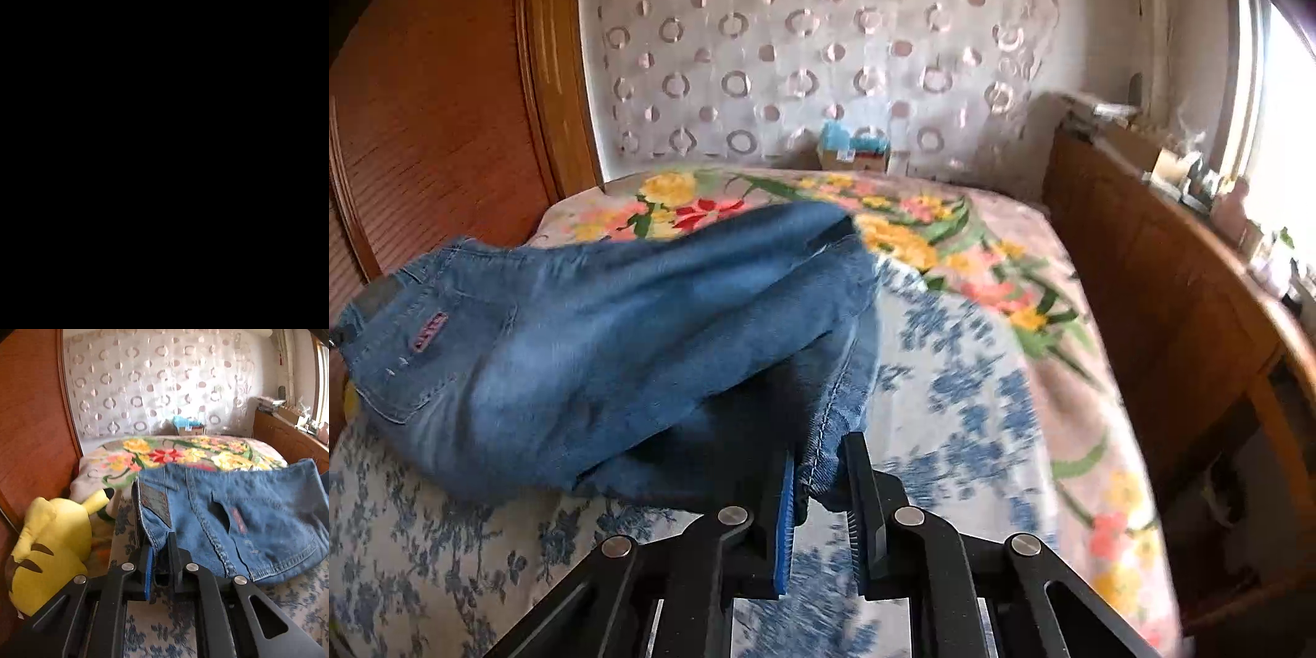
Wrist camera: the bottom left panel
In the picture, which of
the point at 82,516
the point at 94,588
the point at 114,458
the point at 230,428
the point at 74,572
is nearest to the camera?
the point at 94,588

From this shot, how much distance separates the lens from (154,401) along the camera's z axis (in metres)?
1.542

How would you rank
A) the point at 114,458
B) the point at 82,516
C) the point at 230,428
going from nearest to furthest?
1. the point at 82,516
2. the point at 114,458
3. the point at 230,428

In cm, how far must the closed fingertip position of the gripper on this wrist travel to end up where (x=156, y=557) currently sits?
2.9

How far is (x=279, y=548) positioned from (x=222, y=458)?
890 millimetres

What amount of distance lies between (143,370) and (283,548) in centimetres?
183.1

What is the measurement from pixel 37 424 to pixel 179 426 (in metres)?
1.410

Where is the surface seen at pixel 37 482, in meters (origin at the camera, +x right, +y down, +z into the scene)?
(-0.520, -0.049, 0.489)

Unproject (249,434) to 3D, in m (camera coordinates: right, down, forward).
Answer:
(1.174, -0.825, 1.834)

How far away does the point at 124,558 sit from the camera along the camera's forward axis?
0.623 ft

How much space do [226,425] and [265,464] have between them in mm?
1078

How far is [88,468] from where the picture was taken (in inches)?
28.74

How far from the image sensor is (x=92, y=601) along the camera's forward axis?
0.058 m

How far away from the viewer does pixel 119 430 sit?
5.549ft

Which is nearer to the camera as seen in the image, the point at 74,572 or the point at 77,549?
the point at 74,572

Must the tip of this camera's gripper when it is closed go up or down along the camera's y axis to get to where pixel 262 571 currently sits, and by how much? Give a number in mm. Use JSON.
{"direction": "down", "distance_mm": 30}

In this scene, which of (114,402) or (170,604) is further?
(114,402)

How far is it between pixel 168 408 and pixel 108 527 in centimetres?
159.6

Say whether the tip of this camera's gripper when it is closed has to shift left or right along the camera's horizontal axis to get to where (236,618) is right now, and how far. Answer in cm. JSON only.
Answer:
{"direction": "right", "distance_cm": 3.6}

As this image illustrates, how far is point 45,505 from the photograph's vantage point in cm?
30.1

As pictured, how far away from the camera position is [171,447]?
1027 millimetres

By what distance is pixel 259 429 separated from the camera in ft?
5.498

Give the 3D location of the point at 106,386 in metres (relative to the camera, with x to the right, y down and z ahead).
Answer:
(-0.621, -1.188, 1.337)

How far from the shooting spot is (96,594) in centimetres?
5.9

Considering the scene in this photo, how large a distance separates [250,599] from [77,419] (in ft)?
6.728

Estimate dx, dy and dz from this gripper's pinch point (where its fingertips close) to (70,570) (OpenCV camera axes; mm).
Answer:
(-209, 133, 148)

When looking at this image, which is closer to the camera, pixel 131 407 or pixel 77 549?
pixel 77 549
